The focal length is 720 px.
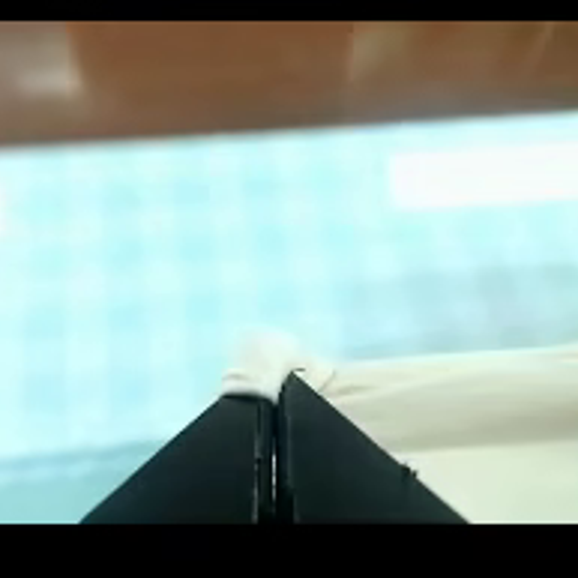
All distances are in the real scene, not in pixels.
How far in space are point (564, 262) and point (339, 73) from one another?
0.368m

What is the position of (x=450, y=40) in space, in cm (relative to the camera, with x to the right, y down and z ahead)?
(21.7, -33.5, 96.7)

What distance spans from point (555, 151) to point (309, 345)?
409 millimetres

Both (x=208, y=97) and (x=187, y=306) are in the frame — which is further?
(x=208, y=97)

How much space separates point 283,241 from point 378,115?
0.741 feet

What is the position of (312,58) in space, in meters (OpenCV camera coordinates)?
(0.031, -0.302, 0.938)

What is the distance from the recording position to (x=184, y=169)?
832mm

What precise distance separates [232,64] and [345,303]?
0.378 meters

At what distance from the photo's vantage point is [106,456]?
0.648 meters

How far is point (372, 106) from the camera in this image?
2.944ft

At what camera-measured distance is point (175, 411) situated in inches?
26.44

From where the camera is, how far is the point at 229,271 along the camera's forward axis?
0.762m

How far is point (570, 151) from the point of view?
0.878 m

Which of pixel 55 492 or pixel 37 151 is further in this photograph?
pixel 37 151

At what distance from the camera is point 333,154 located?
2.809ft

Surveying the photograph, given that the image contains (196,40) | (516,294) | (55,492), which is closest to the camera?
(55,492)

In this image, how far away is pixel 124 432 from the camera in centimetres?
65.9

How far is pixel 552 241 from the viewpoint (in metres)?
0.805

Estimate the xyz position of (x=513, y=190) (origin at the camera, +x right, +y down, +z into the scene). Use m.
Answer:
(0.262, -0.116, 0.841)

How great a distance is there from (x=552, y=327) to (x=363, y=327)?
19.7 cm

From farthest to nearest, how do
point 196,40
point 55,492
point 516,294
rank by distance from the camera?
point 196,40, point 516,294, point 55,492

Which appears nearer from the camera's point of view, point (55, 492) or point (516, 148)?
point (55, 492)

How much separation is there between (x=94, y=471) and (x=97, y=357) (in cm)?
11.3
